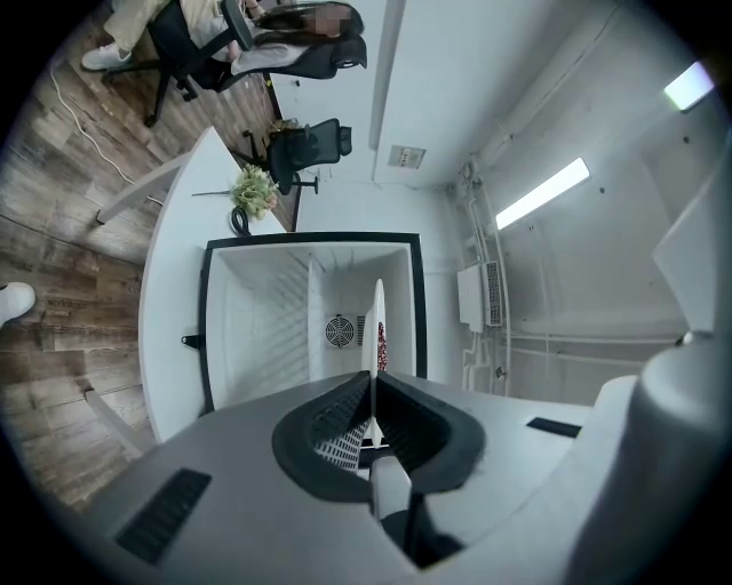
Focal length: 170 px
If you measured from the camera, would the spot at pixel (444, 314) or the spot at pixel (372, 145) be closer? Answer in JSON.
=> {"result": "spot at pixel (372, 145)"}
From the camera's point of view, is the spot at pixel (223, 278) more than 0.1 m away? Answer in JSON.
=> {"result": true}
I'd like the distance from the camera to the spot at pixel (438, 319). (in meters) Answer in JSON.
=> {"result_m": 2.77}
Can you tell me which is farther away, the spot at pixel (508, 258) or the spot at pixel (458, 280)? Answer in JSON.
=> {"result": "spot at pixel (458, 280)"}
camera to the spot at pixel (423, 215) distance pls
(in meters) Answer in JSON.
=> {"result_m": 3.00}
Using depth, how far is the spot at pixel (423, 215) from the spot at pixel (458, 280), in meters? Answer in JSON.
=> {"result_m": 1.35}
How much is the distance from the spot at pixel (444, 314) to the spot at pixel (438, 319), in meters? Answer in JSON.
=> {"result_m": 0.13}
